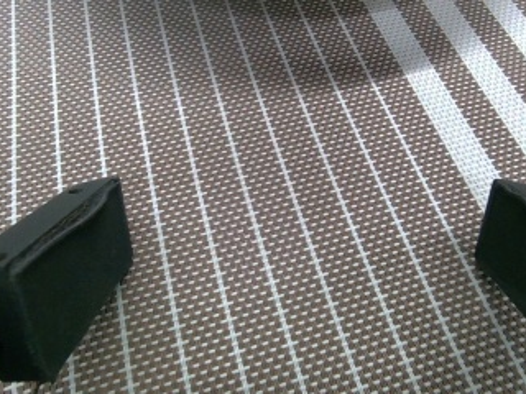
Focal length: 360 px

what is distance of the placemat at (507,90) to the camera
11.5 cm
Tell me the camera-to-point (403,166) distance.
10.5 cm
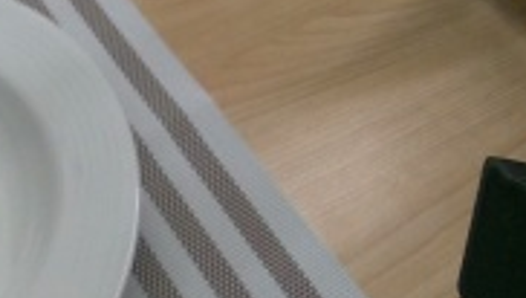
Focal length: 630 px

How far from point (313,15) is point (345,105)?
5.4 cm
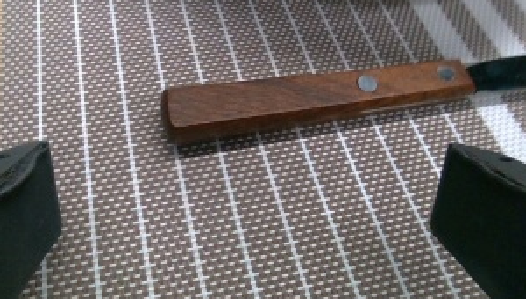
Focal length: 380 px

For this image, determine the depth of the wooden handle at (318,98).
11.7 cm
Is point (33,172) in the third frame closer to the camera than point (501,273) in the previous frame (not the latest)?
yep
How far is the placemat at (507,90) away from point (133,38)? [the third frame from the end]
13.0 cm
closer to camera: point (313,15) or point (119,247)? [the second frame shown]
point (119,247)
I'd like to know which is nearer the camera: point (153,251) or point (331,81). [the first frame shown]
point (153,251)
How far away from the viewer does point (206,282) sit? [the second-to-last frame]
23.7 cm
